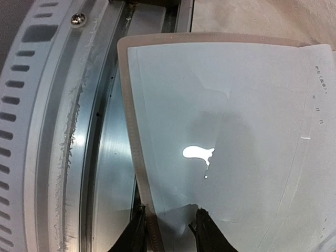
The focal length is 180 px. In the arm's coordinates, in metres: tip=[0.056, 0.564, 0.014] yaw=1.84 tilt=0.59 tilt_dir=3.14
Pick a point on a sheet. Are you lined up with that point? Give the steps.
Sheet: at (236, 105)
Going straight down, the gripper lands at: (170, 217)
Gap right in the image: about 0.041 m
Gap up in the image: about 0.065 m
Image right, in the arm's axes = (cos(yaw), sin(yaw)) = (cos(1.84), sin(1.84)) = (-0.266, 0.964)
Image up, in the arm's axes = (-sin(yaw), cos(yaw)) = (-0.964, -0.266)
Move = gap right * image right + gap up * image up = 0.041 * (-0.266, 0.964) + 0.065 * (-0.964, -0.266) = (-0.074, 0.022) m
New position = tip + move = (0.056, 0.564) + (-0.074, 0.022) = (-0.018, 0.586) m
Distance to move = sqrt((-0.074)^2 + 0.022^2) = 0.077 m
Lined up (within 0.02 m)? 0.077 >= 0.02, so no
